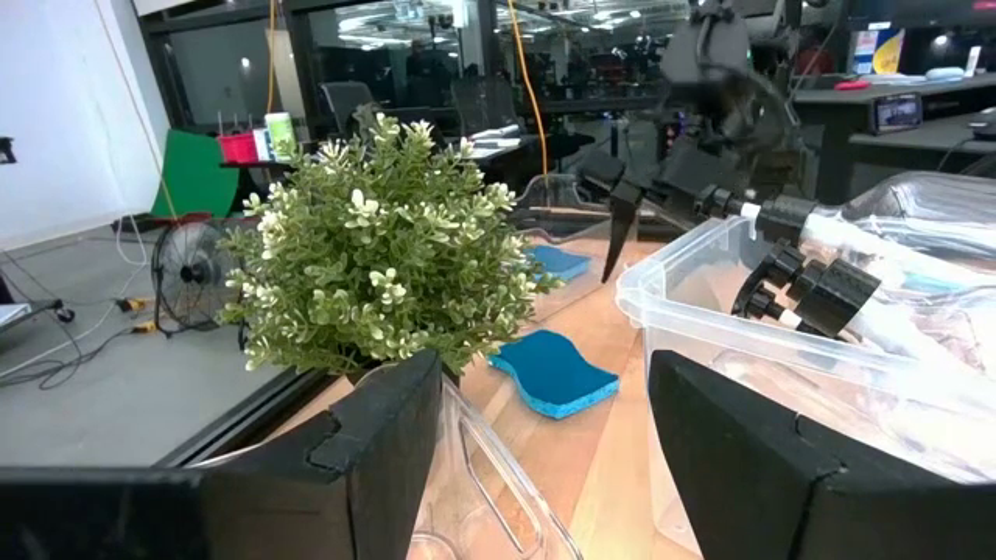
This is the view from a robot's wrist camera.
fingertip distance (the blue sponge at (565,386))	30 centimeters.
